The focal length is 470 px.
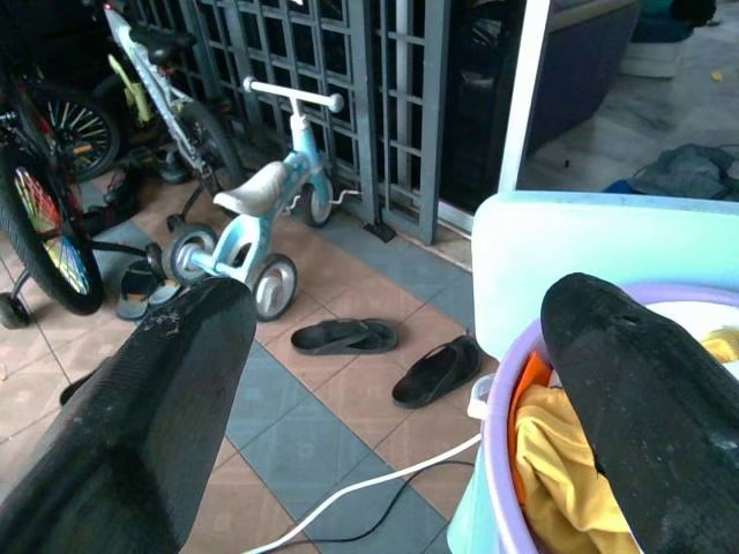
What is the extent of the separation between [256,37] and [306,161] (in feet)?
1.441

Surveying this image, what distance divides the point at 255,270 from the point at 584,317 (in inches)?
40.05

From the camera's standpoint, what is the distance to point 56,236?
1.110 metres

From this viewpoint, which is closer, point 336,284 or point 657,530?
point 657,530

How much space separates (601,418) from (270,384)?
0.996 metres

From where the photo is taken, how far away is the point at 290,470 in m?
0.886

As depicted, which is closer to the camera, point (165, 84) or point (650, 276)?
point (650, 276)

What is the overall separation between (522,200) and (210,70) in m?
1.484

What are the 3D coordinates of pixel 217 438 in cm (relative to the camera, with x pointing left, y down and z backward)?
(2.7, 2.9, -8.2)

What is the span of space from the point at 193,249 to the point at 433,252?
627 millimetres

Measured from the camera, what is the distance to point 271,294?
1.096 metres

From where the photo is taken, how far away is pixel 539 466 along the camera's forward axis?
269mm

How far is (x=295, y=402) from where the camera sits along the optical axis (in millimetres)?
984

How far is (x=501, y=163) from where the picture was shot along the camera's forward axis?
117.2 centimetres

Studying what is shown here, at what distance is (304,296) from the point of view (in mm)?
1194

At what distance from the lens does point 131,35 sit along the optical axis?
1314 millimetres

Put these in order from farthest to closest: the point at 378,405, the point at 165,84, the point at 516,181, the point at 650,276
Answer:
1. the point at 165,84
2. the point at 516,181
3. the point at 378,405
4. the point at 650,276

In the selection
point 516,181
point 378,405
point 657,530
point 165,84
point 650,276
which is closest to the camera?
point 657,530

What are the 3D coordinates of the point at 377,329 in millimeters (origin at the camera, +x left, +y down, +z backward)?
(-12, 125, -1066)

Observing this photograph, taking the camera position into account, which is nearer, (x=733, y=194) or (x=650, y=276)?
(x=650, y=276)

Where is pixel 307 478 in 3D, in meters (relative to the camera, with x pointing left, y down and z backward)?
(0.120, 0.383, -0.873)

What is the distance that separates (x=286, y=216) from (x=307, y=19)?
0.539 metres

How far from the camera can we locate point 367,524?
811 millimetres
